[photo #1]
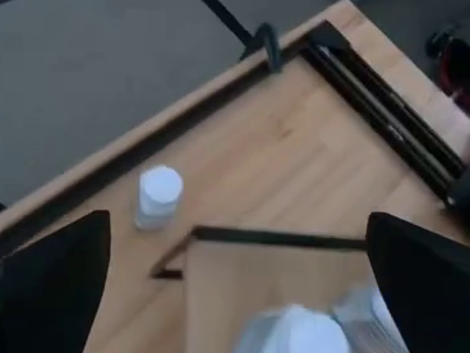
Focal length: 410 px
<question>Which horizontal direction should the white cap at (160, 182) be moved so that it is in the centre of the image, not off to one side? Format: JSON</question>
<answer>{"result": "right"}</answer>
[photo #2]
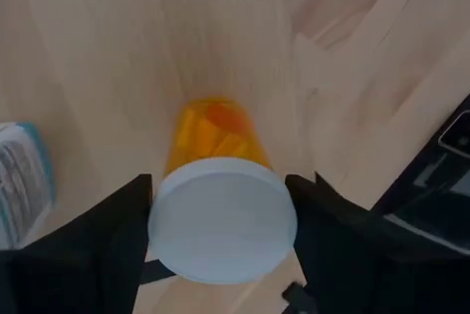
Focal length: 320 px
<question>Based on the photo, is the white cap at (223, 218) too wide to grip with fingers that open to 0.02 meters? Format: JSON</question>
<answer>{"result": true}</answer>
